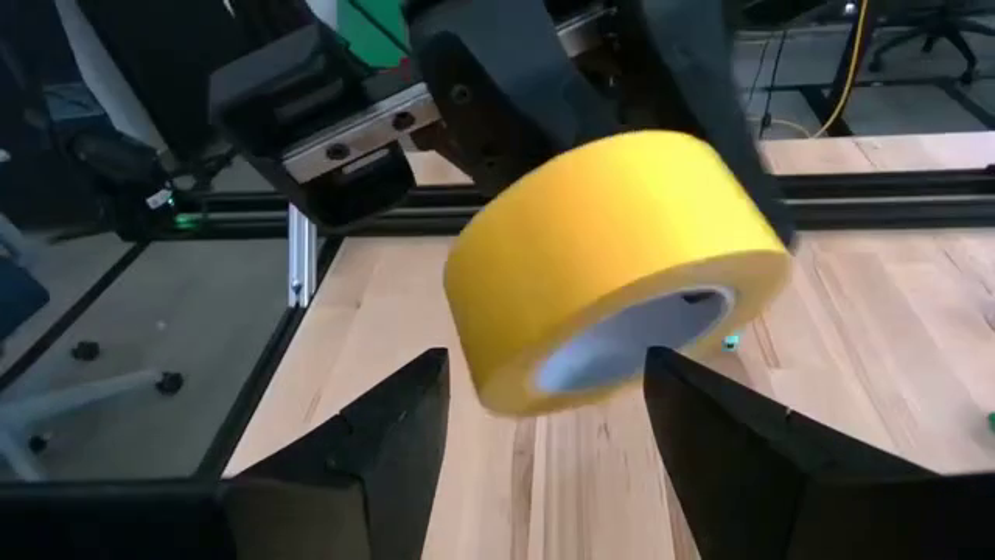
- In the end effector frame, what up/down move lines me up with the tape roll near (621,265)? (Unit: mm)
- Up by 32 mm.
